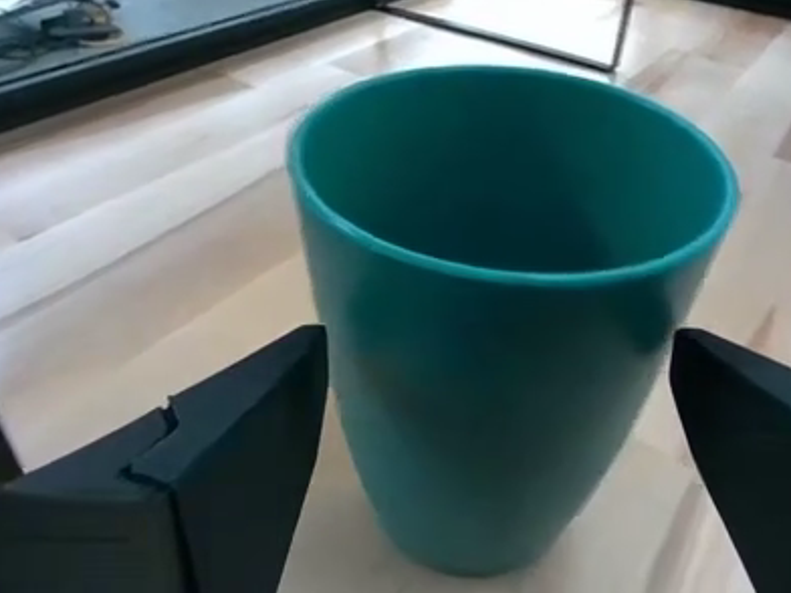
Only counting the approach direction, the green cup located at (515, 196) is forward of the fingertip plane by 0.050 m.
